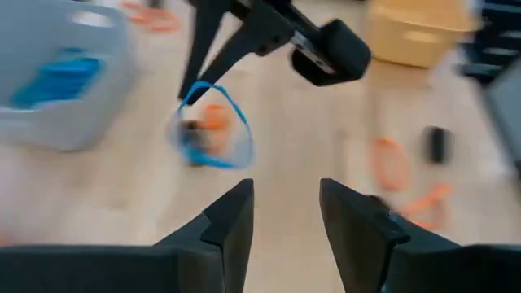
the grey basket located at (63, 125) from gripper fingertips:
28.8 centimetres.
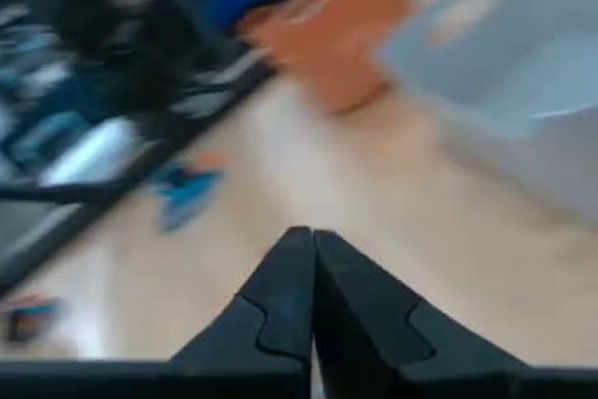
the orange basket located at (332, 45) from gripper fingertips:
38.4 centimetres.
